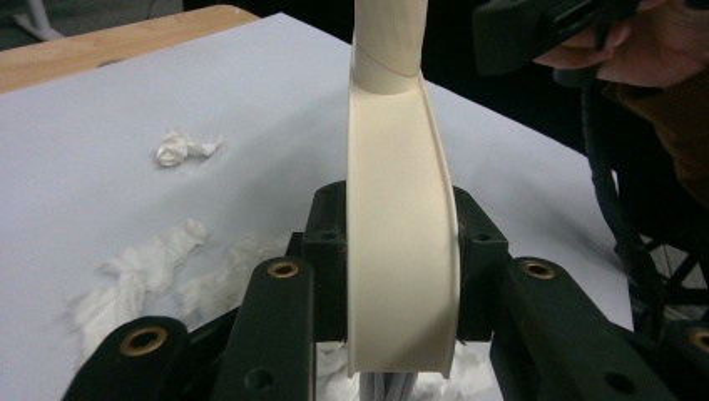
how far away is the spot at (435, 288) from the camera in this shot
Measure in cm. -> Approximately 7.7 cm.
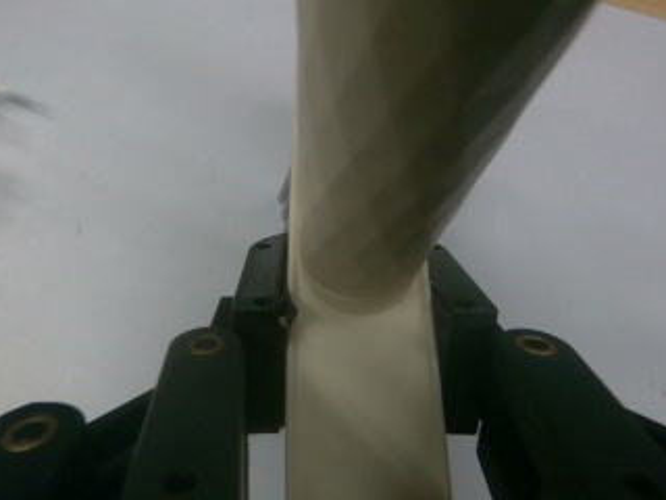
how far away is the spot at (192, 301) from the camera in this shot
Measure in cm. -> Approximately 16.9 cm.
